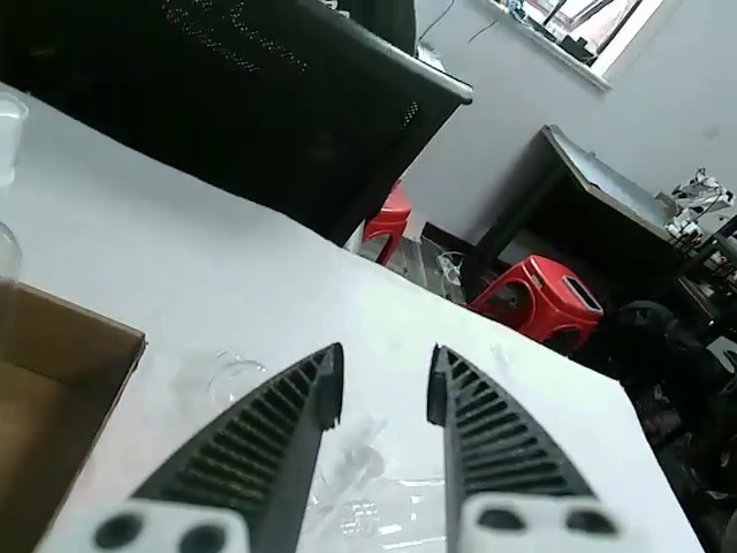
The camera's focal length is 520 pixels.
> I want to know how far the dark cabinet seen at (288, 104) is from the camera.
52.0 cm
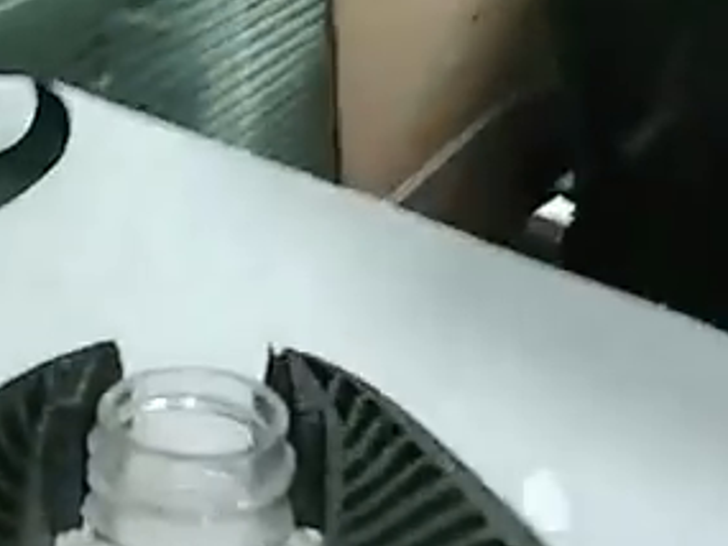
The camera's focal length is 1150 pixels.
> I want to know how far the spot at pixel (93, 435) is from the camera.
11.3 cm
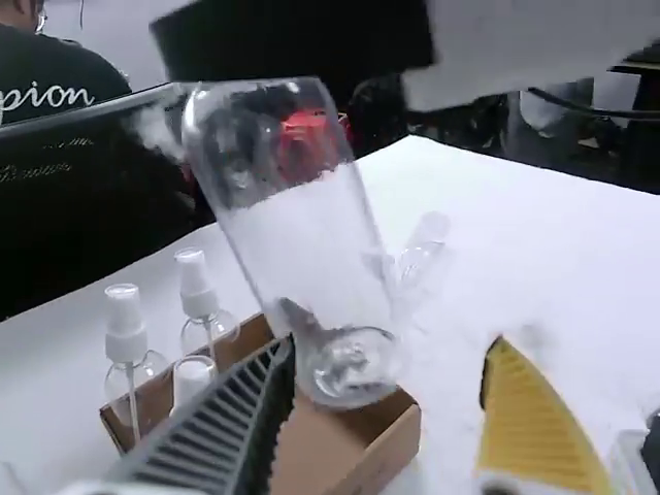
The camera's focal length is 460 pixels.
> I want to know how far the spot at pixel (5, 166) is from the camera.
47.2 cm
